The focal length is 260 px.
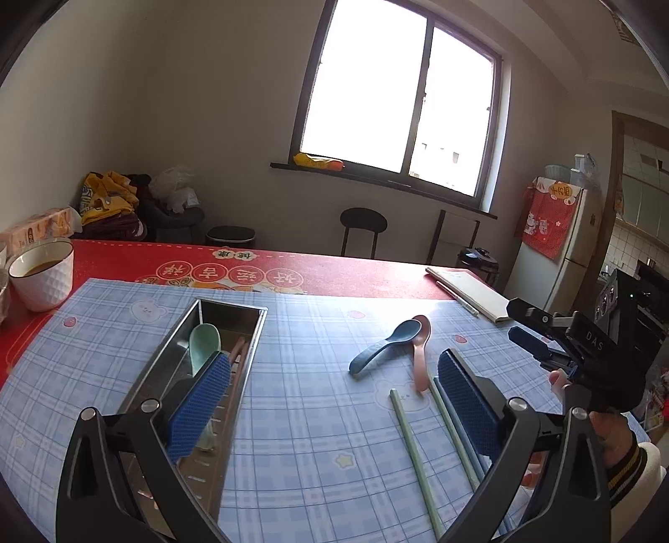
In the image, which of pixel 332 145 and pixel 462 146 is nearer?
pixel 332 145

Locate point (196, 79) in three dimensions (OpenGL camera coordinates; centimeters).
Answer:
(-66.4, 97.2, -84.1)

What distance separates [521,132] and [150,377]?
89.53 inches

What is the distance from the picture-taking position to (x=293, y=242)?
4.351ft

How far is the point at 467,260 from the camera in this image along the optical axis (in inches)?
51.81

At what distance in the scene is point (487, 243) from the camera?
1659 millimetres

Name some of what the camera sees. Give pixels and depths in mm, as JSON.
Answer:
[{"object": "steel tray", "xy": [167, 355], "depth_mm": 208}, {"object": "fridge cloth", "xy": [548, 217], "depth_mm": 1298}, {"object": "red tablecloth", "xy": [343, 272], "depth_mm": 564}]

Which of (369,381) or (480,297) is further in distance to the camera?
(480,297)

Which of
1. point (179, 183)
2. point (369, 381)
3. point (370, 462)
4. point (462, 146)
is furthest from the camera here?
point (462, 146)

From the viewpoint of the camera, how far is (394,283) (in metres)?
0.556

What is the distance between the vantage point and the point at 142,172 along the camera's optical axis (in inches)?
37.56

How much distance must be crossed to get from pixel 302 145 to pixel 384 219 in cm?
60.5

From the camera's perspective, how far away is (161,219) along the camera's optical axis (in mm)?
816

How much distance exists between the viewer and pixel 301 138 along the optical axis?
1211 millimetres

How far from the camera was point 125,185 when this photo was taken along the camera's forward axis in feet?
2.265

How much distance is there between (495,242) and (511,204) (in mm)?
332

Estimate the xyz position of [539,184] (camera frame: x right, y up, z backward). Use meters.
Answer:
(1.529, 0.692, -1.351)

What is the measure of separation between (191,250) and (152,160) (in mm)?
890
